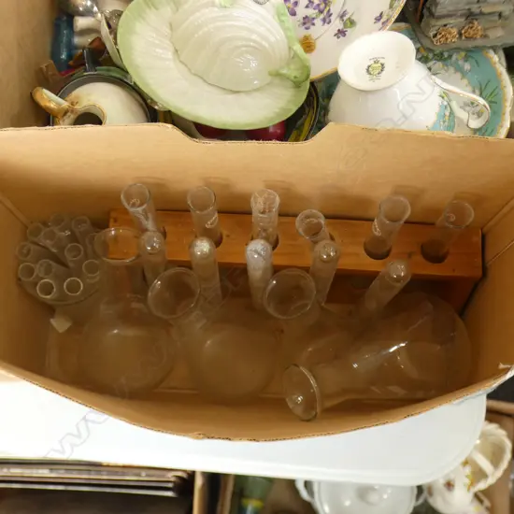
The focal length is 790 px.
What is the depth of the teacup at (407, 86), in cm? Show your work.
Edges: (329, 103), (490, 109)
True size ~ 10.3 cm
Size in pixels = sqrt((490 - 329)**2 + (109 - 103)**2) = 161 px
Distance from the camera = focal length * true size / size in pixels = 790 * 10.3 / 161 = 50.5 cm
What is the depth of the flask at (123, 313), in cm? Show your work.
Edges: (128, 227), (128, 396)
True size ~ 12.0 cm
Size in pixels = 396 - 227 = 169 px
Distance from the camera = focal length * true size / size in pixels = 790 * 12.0 / 169 = 56.1 cm
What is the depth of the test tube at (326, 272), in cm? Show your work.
Edges: (331, 239), (320, 304)
True size ~ 4.6 cm
Size in pixels = sqrt((331 - 320)**2 + (304 - 239)**2) = 66 px
Distance from the camera = focal length * true size / size in pixels = 790 * 4.6 / 66 = 55.1 cm
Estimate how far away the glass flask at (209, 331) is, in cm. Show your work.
Edges: (177, 267), (253, 396)
True size ~ 10.5 cm
Size in pixels = sqrt((253 - 177)**2 + (396 - 267)**2) = 150 px
Distance from the camera = focal length * true size / size in pixels = 790 * 10.5 / 150 = 55.3 cm
